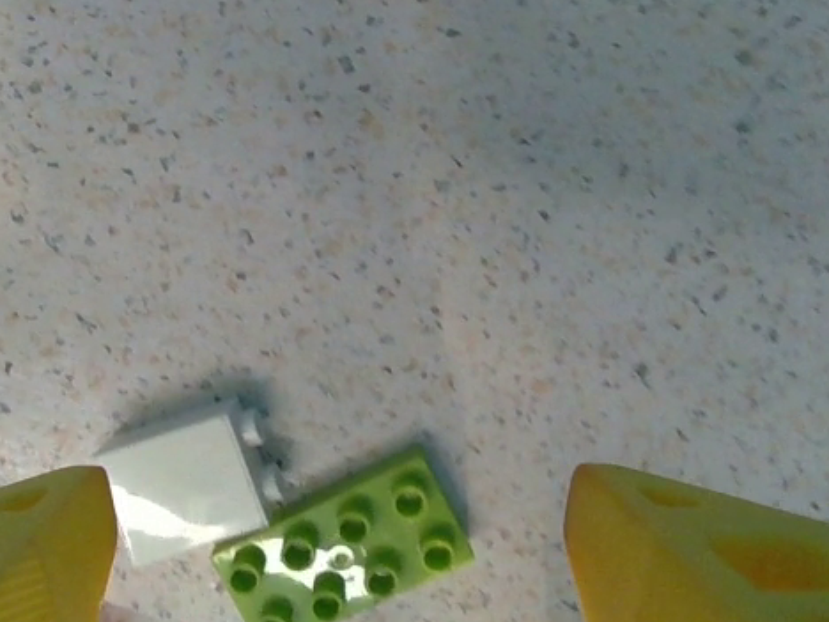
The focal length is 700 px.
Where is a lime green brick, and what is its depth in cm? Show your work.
Location: (379, 534)
Edges: (236, 602), (447, 501)
Apparent size = √((447 - 236)² + (602 - 501)²) = 234 px
True size ≈ 6.3 cm
Distance = focal length · true size / apparent size = 700 · 6.3 / 234 = 18.8 cm
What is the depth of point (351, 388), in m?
0.187
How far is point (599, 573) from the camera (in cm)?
8.3
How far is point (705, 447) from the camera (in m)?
0.184
